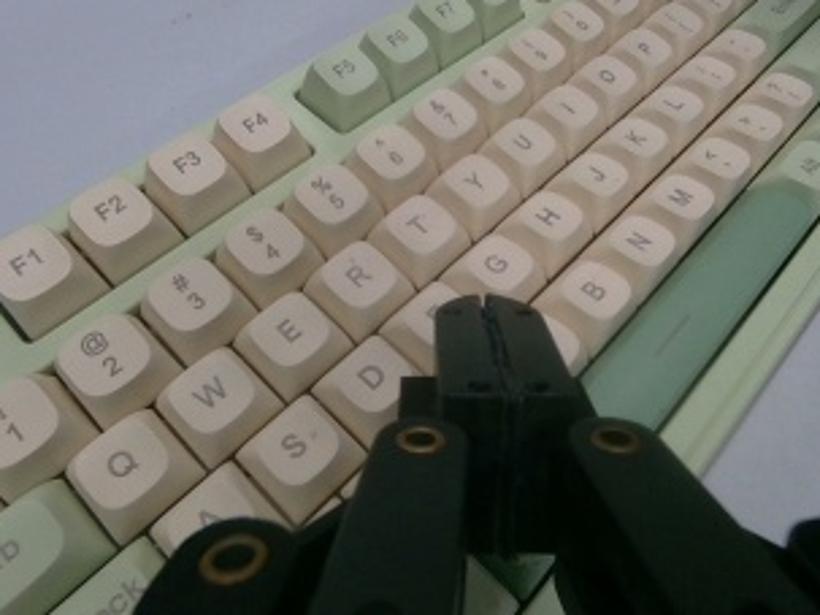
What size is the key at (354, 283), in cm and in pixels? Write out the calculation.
True size ≈ 1.7 cm
Opposite edges: (330, 259), (388, 316)
Apparent size = √((388 − 330)² + (316 − 259)²) = 81 px
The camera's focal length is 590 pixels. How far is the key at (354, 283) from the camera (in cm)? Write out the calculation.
Depth = focal length × true size / apparent size = 590 × 1.7 / 81 = 12.4 cm
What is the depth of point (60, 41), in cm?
21.4
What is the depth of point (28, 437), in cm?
10.2
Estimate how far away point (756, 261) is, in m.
0.135
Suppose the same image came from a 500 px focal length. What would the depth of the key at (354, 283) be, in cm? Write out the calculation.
Depth = focal length × true size / apparent size = 500 × 1.7 / 81 = 10.5 cm
